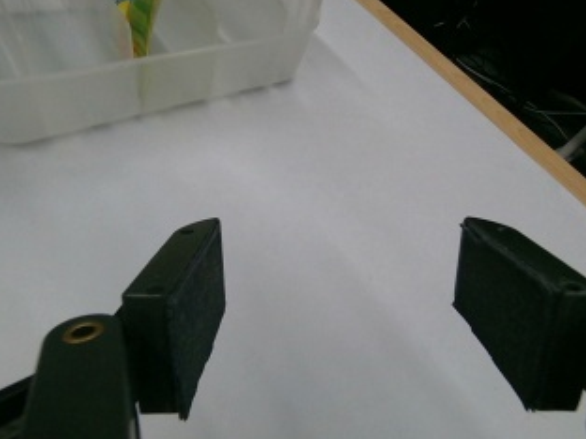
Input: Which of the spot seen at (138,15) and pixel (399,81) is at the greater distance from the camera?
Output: pixel (399,81)
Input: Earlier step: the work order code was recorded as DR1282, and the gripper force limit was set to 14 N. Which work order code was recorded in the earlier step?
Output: The recorded work order code was DR1282.
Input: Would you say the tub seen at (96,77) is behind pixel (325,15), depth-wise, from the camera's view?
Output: No.
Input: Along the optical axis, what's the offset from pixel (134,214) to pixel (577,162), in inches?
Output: 50.6
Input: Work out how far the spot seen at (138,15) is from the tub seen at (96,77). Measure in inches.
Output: 1.5
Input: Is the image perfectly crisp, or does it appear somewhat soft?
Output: The image appears somewhat soft rather than perfectly crisp.
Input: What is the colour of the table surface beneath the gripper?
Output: The table surface is white, with a slightly greyish appearance.
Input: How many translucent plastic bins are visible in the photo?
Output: One translucent plastic bin is visible.
